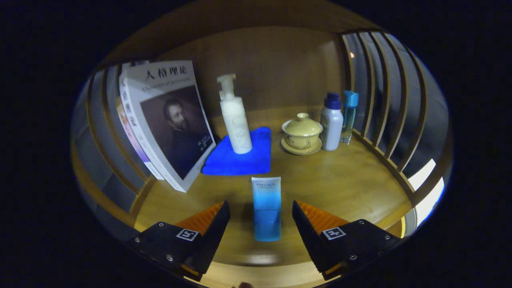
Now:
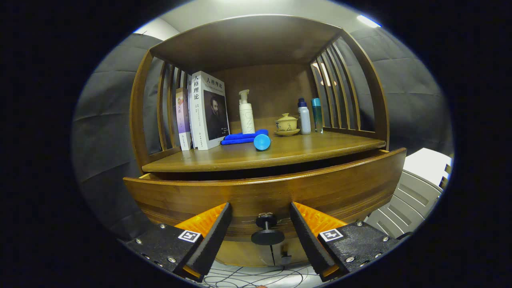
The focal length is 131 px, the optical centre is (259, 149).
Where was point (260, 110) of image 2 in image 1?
[258, 97]
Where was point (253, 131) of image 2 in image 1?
[247, 146]
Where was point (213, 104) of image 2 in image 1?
[172, 114]
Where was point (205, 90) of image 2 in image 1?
[144, 101]
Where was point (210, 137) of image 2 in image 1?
[182, 173]
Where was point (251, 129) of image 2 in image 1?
[244, 143]
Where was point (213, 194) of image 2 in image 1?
out of view
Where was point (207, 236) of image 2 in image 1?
on the gripper
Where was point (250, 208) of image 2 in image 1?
out of view
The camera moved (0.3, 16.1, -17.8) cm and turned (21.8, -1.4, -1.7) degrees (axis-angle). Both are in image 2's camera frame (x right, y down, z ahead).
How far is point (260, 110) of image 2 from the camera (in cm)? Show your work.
Same point in image 1: (258, 97)
Lens distortion: too large to triangulate
Depth by eye ≈ 51.3 cm
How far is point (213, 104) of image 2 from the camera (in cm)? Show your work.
Same point in image 1: (172, 114)
Lens distortion: too large to triangulate
Depth by eye ≈ 37.5 cm
